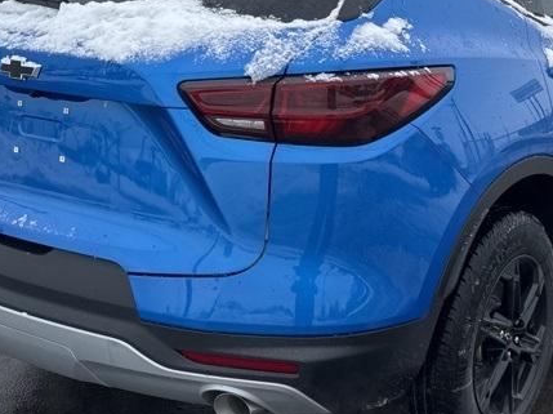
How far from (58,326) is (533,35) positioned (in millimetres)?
1658

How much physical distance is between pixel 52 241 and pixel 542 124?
1.47m

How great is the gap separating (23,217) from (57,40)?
482 mm

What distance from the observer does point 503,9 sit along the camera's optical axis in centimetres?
280

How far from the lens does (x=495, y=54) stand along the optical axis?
8.74 ft

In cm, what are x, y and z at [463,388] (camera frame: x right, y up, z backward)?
(55, -54, -271)

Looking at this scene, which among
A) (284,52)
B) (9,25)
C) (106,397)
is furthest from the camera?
(106,397)

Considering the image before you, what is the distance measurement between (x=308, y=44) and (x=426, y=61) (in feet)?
1.11

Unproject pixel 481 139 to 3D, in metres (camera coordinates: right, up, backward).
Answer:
(0.57, 0.19, -2.54)

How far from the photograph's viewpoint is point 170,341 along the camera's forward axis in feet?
7.81

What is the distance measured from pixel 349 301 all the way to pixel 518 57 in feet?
3.25

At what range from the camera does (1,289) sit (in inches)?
105

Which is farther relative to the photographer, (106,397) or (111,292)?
(106,397)

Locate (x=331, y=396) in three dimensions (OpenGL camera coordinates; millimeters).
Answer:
(145, -485, -2397)

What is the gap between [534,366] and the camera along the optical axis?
3109mm

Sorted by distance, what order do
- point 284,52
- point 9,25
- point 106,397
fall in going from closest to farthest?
point 284,52, point 9,25, point 106,397

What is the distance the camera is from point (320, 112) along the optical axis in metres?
2.25

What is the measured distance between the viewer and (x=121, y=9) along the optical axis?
2.51 meters

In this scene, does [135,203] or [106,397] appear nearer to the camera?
[135,203]

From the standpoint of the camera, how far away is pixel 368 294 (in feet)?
7.71

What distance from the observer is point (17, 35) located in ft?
8.60

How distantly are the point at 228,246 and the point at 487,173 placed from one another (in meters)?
0.78
